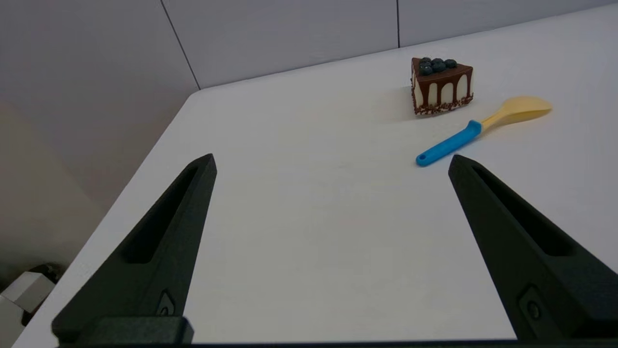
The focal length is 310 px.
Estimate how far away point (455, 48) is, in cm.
53.3
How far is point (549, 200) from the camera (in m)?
0.247
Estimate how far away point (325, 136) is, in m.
0.394
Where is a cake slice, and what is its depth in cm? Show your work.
Pixel: (441, 79)
Edge pixels: (442, 60), (442, 111)
Span in the image = 111 - 60 = 51 px
Actual span ≈ 5.9 cm
Distance = focal length · actual span / span in the image = 310 · 5.9 / 51 = 35.9 cm
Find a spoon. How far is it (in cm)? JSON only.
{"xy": [520, 109], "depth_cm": 33.4}
